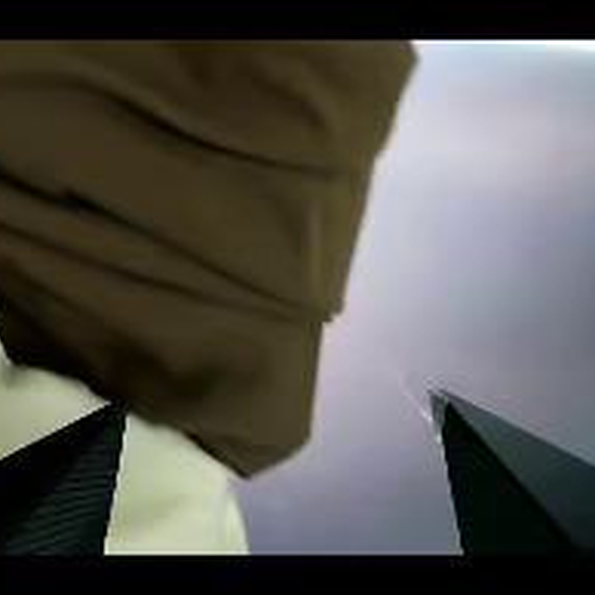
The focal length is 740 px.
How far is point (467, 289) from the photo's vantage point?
1.084 ft

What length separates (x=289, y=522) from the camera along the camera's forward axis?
1.147 ft

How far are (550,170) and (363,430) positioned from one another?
0.142 m

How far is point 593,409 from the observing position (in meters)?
0.358

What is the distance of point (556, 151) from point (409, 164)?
2.57 inches

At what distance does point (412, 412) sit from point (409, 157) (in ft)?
0.383

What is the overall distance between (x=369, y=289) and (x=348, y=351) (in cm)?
2.9

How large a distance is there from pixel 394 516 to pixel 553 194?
0.168m

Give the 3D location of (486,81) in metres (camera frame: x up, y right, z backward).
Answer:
(0.089, 0.077, -0.306)

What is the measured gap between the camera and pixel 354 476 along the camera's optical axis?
0.348m

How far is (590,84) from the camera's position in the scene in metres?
0.312

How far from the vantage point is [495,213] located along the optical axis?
1.058ft

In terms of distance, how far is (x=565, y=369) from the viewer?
35.1cm

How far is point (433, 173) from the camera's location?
0.313 metres

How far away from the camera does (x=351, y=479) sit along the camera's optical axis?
34.8 centimetres

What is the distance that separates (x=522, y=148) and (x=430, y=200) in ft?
0.147

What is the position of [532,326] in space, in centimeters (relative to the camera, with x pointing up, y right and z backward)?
(-1.3, 10.7, -34.0)

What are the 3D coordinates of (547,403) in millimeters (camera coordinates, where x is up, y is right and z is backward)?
(-50, 119, -353)
